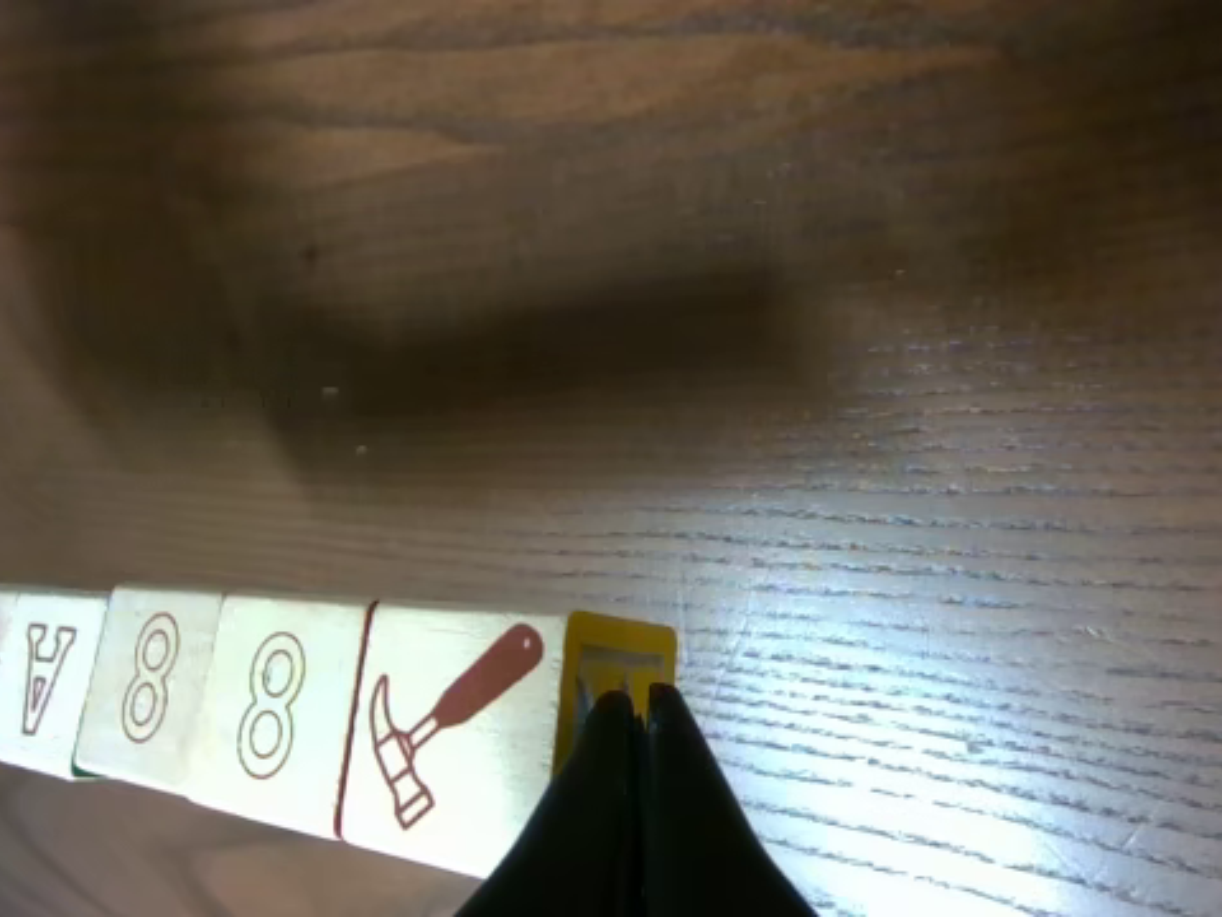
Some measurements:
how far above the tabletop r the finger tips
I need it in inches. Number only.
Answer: 3.3
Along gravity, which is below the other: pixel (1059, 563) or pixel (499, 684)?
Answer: pixel (1059, 563)
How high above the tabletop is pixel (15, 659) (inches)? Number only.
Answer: 3.2
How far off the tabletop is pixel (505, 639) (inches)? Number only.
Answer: 3.1
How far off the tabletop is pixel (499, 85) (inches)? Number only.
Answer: 0.0
